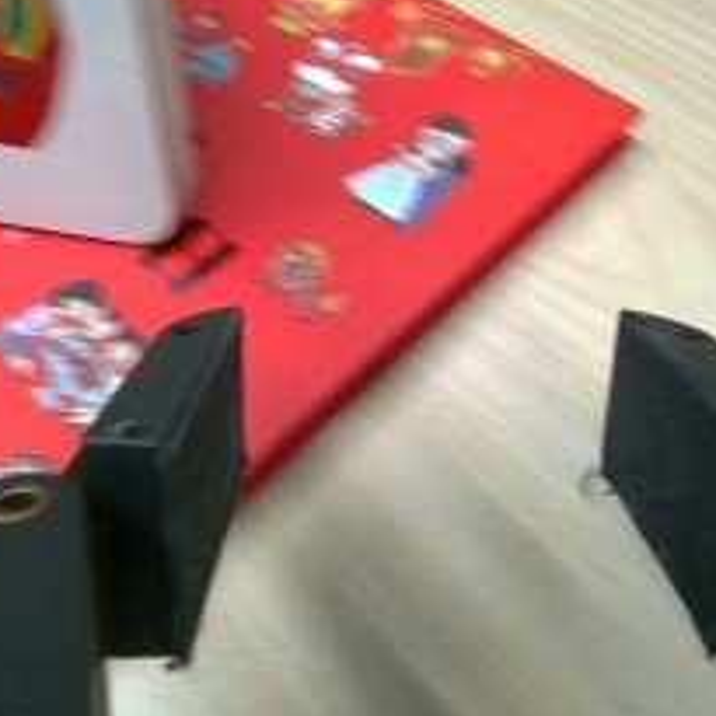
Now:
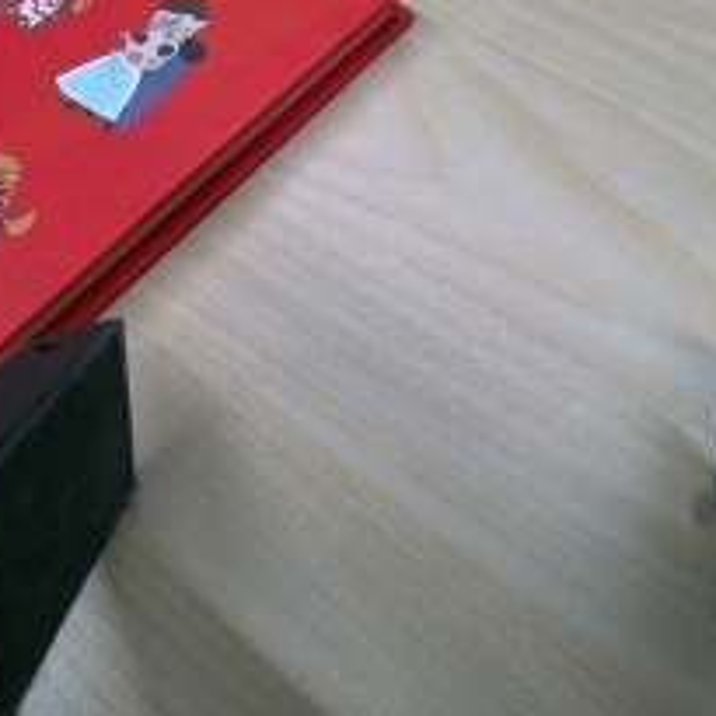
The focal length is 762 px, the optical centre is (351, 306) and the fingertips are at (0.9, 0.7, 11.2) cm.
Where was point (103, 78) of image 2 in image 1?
[385, 183]
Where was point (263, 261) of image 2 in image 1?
[517, 349]
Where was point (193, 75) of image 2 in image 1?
[459, 186]
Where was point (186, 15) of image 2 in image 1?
[451, 134]
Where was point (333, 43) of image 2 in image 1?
[575, 166]
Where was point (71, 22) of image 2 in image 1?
[357, 133]
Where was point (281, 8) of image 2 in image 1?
[529, 133]
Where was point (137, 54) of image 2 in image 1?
[413, 164]
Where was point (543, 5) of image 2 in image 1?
out of view
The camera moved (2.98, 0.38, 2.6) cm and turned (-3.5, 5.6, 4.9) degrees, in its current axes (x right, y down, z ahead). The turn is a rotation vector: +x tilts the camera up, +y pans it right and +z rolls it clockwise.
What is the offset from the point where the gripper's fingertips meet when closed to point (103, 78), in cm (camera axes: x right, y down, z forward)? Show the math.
Same point in image 1: (385, 183)
Lens distortion: small
Corrected for the turn = (385, 183) rotated by (3.5, -5.6, -4.9) degrees = (298, 135)
Parallax in x = 298 - 103 = 195 px
Pixels from centre = 298 - 351 = -53 px
Depth = (focal length * move right - pixels from centre * move ahead) / parallax = (762 * 2.98 - (-53) * 2.6) / 195 = (2270.76 - (-137.8)) / 195 = 2408.56 / 195 = 12.4 cm
Right of the camera = (x - centre x) * depth / focal length = (103 - 351) * 12.4 / 762 = -4.0 cm
Down from the camera = (y - centre y) * depth / focal length = (78 - 306) * 12.4 / 762 = -3.7 cm
From the fingertips = (right, down, depth) - fingertips = (-4.0, -3.7, 12.4) - (0.9, 0.7, 11.2) = (-4.9, -4.4, 1.2) cm
If I closed now, would that point be between the fingertips? no
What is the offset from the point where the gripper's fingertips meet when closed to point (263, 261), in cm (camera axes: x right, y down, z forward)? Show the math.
Same point in image 1: (517, 349)
Lens distortion: small
Corrected for the turn = (517, 349) rotated by (3.5, -5.6, -4.9) degrees = (441, 291)
Parallax in x = 441 - 263 = 178 px
Pixels from centre = 441 - 351 = 90 px
Depth = (focal length * move right - pixels from centre * move ahead) / parallax = (762 * 2.98 - 90 * 2.6) / 178 = (2270.76 - 234) / 178 = 2036.76 / 178 = 11.4 cm
Right of the camera = (x - centre x) * depth / focal length = (263 - 351) * 11.4 / 762 = -1.3 cm
Down from the camera = (y - centre y) * depth / focal length = (261 - 306) * 11.4 / 762 = -0.7 cm
From the fingertips = (right, down, depth) - fingertips = (-1.3, -0.7, 11.4) - (0.9, 0.7, 11.2) = (-2.2, -1.4, 0.2) cm
If I closed now, would that point be between the fingertips? maybe
